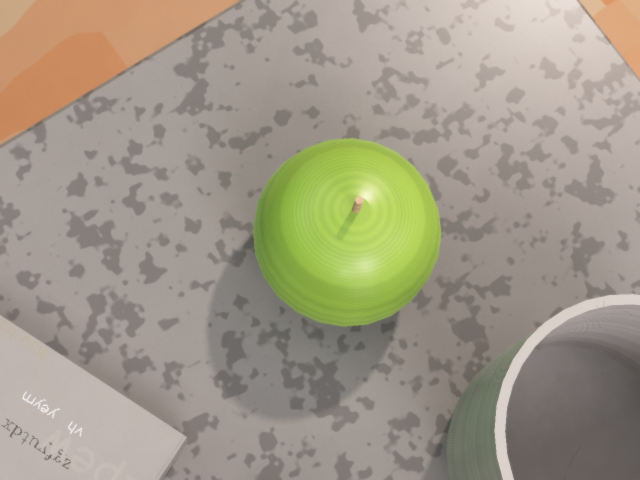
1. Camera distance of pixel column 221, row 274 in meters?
Approximately 0.435 m
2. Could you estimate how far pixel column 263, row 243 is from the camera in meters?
Approximately 0.398 m
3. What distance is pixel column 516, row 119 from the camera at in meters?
Approximately 0.458 m
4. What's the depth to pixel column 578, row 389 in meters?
Approximately 0.431 m
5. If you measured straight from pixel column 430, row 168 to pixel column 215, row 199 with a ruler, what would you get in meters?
Approximately 0.078 m
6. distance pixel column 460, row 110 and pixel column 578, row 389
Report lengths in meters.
Approximately 0.108 m
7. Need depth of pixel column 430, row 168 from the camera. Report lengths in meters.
Approximately 0.451 m
